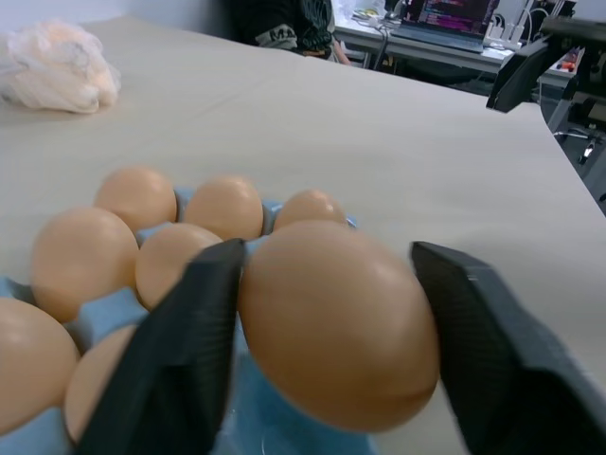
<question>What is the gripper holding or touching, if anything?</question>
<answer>The gripper is holding a brown egg between its two dark fingers.</answer>
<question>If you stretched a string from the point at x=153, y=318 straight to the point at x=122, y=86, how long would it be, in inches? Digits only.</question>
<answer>17</answer>
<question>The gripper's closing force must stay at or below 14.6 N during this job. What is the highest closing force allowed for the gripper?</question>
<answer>The highest closing force allowed is 14.6 N.</answer>
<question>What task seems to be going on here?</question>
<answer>Moving eggs into or out of a tray</answer>
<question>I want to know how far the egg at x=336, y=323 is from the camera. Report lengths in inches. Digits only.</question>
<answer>3</answer>
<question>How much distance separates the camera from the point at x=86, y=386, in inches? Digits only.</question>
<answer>4</answer>
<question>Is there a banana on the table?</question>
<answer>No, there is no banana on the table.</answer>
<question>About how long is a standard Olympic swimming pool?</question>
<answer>A standard Olympic swimming pool is 50 metres long.</answer>
